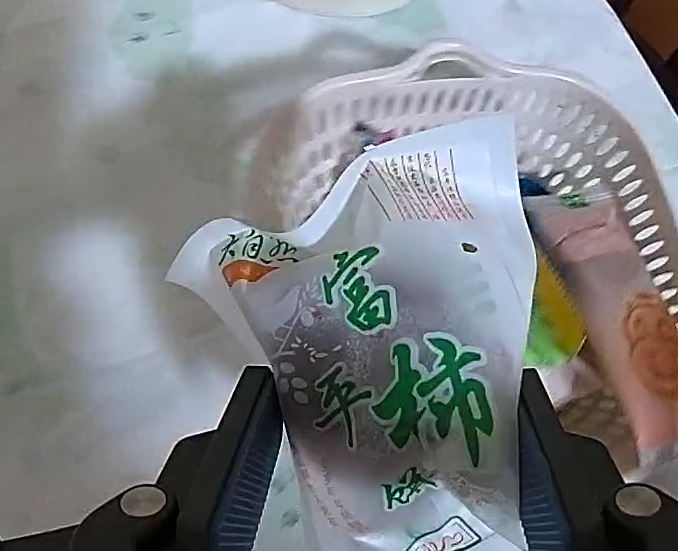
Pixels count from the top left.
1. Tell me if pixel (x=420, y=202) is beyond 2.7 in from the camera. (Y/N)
Y
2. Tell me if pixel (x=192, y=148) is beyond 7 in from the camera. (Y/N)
Y
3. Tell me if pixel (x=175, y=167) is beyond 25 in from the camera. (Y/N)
N
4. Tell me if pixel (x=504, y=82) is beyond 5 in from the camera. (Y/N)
Y
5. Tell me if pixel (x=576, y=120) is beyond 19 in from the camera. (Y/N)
N
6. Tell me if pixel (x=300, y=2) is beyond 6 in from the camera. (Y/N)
Y
